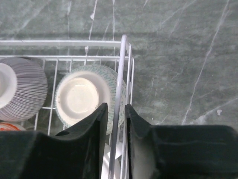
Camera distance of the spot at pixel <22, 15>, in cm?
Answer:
33.2 centimetres.
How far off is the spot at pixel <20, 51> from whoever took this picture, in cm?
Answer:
32.1 centimetres.
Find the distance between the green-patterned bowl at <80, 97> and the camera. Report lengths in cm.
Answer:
18.2 centimetres.
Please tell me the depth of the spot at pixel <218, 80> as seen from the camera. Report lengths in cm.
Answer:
26.0 centimetres.
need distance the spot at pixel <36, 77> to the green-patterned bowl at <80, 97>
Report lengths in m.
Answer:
0.104 metres.
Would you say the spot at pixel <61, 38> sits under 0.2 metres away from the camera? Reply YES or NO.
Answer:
NO.
